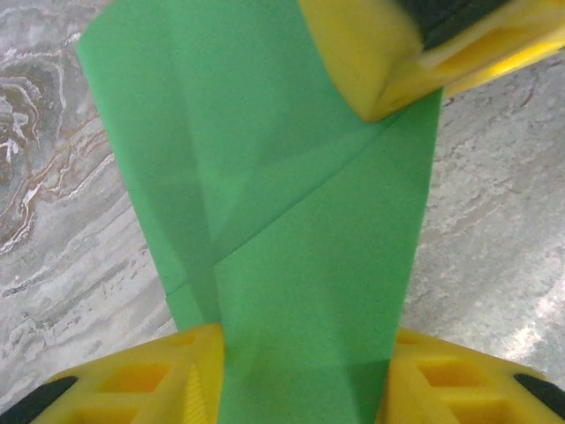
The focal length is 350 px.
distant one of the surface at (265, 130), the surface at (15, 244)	The surface at (15, 244)
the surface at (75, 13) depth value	14.1 cm
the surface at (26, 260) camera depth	13.2 cm
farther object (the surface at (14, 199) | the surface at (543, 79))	The surface at (14, 199)
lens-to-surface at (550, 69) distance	9.8 cm
